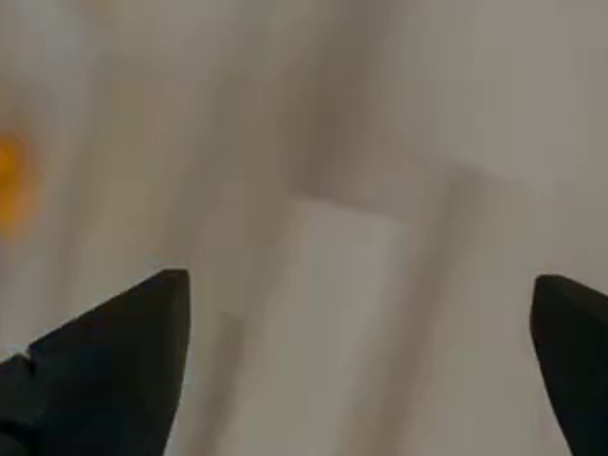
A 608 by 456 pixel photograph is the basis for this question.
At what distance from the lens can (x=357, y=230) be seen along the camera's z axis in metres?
0.240

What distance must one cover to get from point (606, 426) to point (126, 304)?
0.066 metres

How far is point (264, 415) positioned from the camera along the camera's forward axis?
0.258 m

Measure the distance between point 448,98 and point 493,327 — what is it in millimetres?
87

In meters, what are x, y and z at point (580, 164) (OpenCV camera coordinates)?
(0.099, -0.023, 0.236)

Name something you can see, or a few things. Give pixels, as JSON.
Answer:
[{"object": "clear bin", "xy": [31, 44]}]

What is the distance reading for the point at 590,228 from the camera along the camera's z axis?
0.793 feet

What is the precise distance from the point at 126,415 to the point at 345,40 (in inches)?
6.73

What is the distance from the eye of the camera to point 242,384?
0.835ft

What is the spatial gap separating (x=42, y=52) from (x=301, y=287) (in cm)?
12.1

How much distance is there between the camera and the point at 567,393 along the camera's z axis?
0.318 ft

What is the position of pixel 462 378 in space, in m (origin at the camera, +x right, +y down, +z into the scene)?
(0.060, 0.057, 0.255)

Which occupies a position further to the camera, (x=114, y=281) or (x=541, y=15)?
(x=114, y=281)

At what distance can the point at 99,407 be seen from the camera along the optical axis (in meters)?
0.073

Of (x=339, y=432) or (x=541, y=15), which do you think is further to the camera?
(x=339, y=432)

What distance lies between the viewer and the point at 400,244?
24.2 cm

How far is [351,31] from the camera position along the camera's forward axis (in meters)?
0.224
